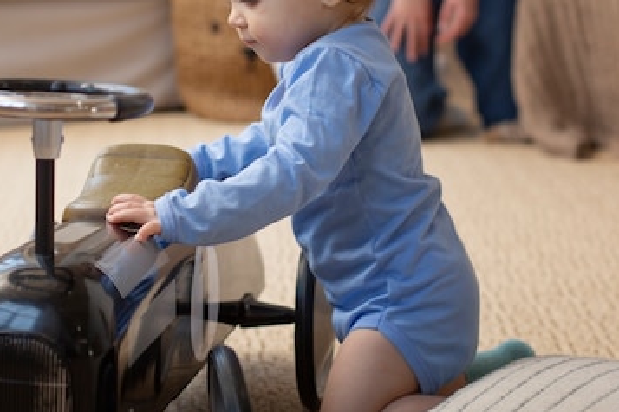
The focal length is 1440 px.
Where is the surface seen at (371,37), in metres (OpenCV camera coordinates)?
(0.05, -0.15, 1.25)

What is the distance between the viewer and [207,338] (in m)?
1.38

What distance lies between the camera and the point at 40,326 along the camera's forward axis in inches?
40.4

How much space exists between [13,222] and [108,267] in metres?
1.17

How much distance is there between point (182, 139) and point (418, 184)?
5.51 feet

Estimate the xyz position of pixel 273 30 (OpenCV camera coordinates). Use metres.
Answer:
(-0.03, -0.15, 1.23)

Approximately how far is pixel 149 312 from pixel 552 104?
71.6 inches

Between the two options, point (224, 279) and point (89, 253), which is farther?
point (224, 279)

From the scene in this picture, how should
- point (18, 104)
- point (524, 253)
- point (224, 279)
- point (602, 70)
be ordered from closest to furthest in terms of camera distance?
point (18, 104) → point (224, 279) → point (524, 253) → point (602, 70)

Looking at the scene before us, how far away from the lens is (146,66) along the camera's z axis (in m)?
3.24

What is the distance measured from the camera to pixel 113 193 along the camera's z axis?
50.5 inches

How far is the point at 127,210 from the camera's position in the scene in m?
1.18

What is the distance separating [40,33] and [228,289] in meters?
1.77

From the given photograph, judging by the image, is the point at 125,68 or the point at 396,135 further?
the point at 125,68

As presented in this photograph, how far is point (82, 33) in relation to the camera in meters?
3.15

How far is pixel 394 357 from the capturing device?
4.13 ft

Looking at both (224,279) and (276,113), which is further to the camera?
(224,279)

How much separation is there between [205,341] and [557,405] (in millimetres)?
365

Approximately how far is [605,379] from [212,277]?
387 mm

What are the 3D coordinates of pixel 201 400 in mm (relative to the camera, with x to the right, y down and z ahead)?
(-110, 200, 1477)

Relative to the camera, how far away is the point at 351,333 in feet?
4.20

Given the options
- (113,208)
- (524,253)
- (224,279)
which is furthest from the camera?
(524,253)

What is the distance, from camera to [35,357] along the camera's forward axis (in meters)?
1.03
